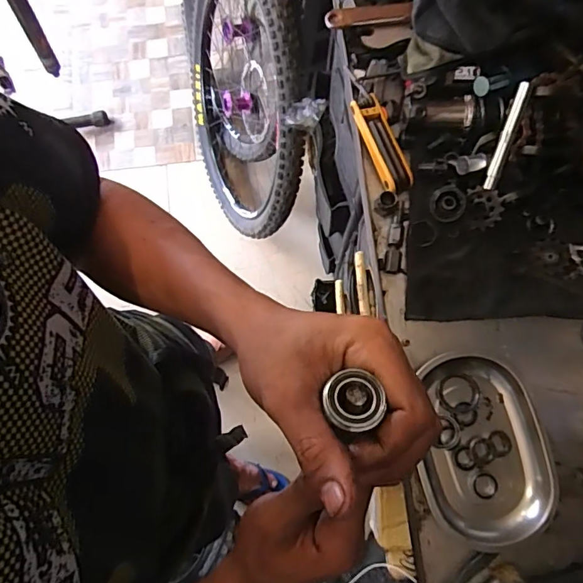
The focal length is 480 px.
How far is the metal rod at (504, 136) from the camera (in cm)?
58.5
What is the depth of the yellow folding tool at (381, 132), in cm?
62.7
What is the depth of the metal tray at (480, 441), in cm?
56.2
